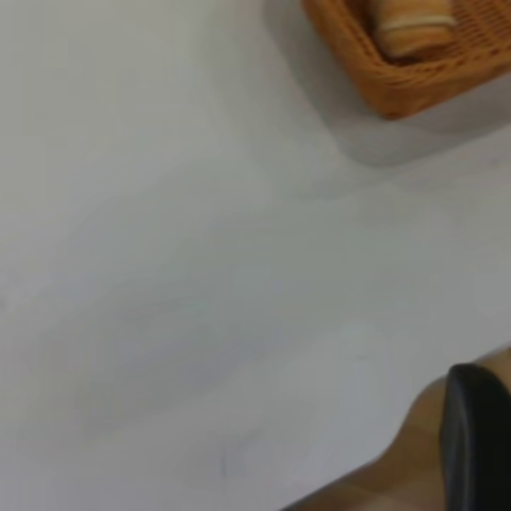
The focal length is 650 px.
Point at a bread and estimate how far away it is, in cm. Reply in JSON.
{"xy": [413, 27], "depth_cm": 46.6}
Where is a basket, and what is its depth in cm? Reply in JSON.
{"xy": [444, 86], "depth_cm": 42.0}
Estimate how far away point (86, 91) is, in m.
0.522
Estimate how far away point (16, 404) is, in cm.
42.1
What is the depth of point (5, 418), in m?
0.417
